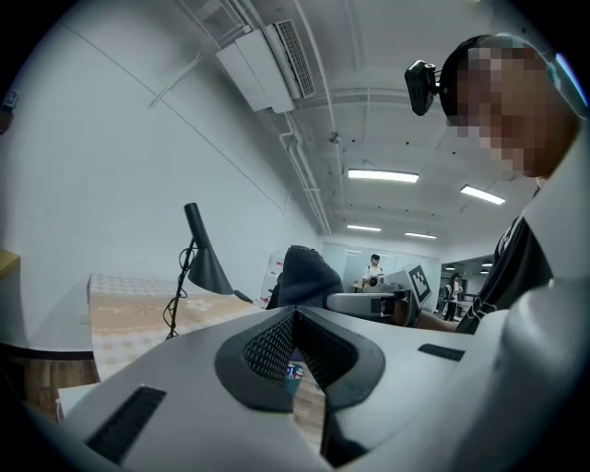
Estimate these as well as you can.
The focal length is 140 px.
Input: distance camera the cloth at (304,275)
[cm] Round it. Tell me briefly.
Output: Looking through the camera, the cloth at (304,275) is about 17 cm away.
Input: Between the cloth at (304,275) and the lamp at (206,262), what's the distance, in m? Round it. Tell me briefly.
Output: The cloth at (304,275) and the lamp at (206,262) are 0.34 m apart.
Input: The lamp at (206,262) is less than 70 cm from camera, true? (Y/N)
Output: Y
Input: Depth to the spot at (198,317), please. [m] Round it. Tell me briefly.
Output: From the lens, the spot at (198,317) is about 0.60 m away.
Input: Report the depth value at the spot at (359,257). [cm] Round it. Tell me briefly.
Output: Along the camera's viewing axis, the spot at (359,257) is 526 cm out.
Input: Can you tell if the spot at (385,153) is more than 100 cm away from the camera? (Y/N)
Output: Y
